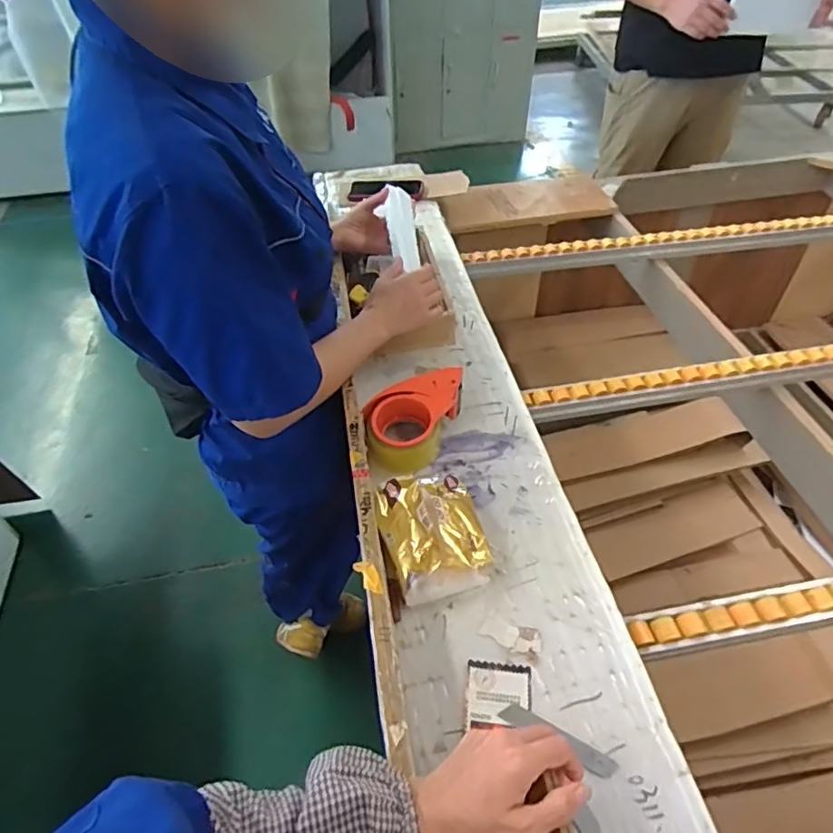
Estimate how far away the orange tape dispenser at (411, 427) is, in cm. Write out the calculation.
Endpoints: (413, 376), (413, 473)
Real span ≈ 13.2 cm
Span in the image = 473 - 376 = 97 px
Focal length ≈ 550 px
Distance from the camera = focal length × real span / span in the image = 550 × 13.2 / 97 = 74.8 cm
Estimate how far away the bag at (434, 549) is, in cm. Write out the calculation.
Endpoints: (412, 478), (454, 594)
Real span ≈ 14.0 cm
Span in the image = √((454 - 412)² + (594 - 478)²) = 123 px
Distance from the camera = focal length × real span / span in the image = 550 × 14.0 / 123 = 62.6 cm
